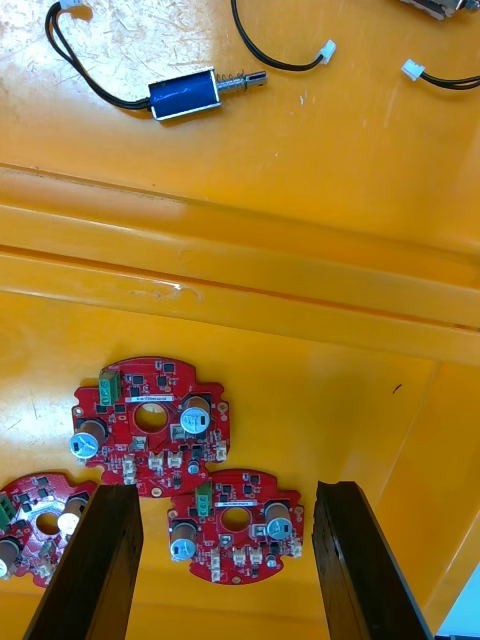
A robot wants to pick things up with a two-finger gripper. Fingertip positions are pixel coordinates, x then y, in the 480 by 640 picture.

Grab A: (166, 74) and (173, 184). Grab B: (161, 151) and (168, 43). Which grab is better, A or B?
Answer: B

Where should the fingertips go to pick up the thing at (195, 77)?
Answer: [[173, 50], [183, 146]]

